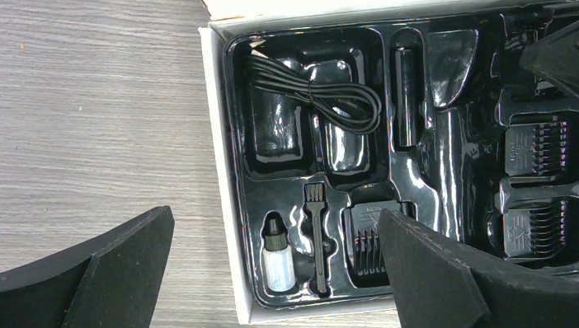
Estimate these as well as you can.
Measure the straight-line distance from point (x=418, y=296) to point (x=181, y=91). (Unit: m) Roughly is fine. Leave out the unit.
0.24
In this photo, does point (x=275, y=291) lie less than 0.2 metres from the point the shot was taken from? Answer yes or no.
no
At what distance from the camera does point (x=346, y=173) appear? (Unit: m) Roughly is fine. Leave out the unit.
0.27
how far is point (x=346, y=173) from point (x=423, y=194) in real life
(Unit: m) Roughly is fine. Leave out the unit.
0.06
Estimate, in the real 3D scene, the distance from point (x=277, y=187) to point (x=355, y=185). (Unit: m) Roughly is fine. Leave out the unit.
0.06
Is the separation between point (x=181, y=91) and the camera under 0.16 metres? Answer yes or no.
no
